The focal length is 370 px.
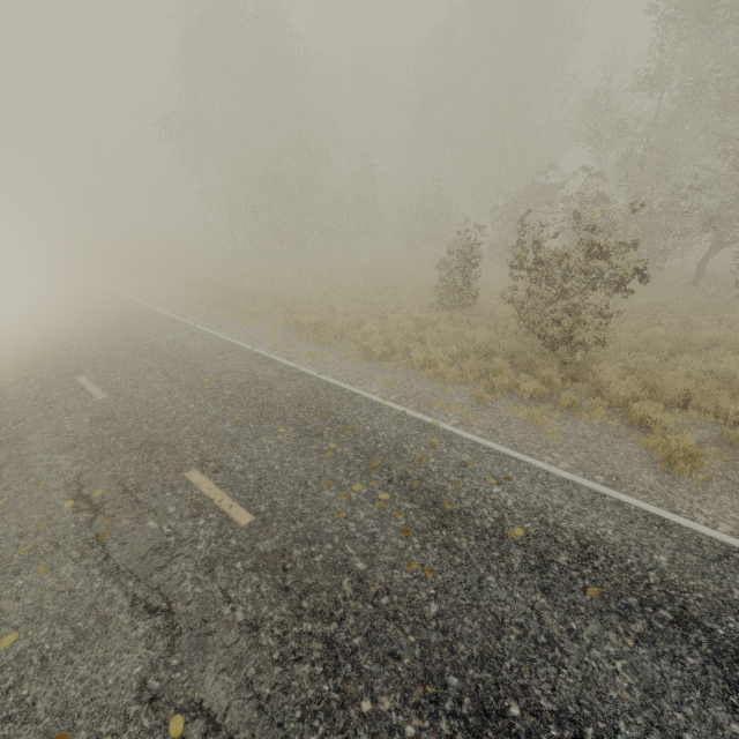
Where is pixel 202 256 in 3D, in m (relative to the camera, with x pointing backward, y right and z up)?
(-22.12, -9.99, 6.74)

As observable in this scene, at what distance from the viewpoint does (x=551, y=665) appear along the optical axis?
3287mm

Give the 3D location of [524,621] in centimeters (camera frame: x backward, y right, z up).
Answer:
(-362, 152, -247)

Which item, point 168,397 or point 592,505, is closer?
point 592,505

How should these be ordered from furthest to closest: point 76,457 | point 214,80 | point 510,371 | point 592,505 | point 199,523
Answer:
point 214,80 → point 510,371 → point 76,457 → point 592,505 → point 199,523

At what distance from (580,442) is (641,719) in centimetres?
427

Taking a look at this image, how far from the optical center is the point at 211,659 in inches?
131

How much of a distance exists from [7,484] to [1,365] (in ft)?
17.7

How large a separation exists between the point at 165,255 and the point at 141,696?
25.0 meters

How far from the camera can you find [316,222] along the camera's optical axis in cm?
2386

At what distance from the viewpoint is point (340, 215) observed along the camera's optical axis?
26328 millimetres

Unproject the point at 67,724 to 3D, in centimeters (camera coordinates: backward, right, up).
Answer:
(-296, -242, -285)

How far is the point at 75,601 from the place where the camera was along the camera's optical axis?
12.6ft

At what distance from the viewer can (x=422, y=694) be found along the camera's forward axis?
3096mm

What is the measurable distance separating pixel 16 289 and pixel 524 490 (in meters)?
20.9

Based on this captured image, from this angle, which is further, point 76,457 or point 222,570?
point 76,457

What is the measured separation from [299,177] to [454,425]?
21.4 m

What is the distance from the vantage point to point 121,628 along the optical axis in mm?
3588

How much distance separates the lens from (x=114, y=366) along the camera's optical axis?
29.0 ft

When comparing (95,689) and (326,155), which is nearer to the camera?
(95,689)

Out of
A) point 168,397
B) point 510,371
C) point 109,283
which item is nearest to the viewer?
point 168,397

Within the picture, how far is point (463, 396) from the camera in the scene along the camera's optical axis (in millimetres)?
8094
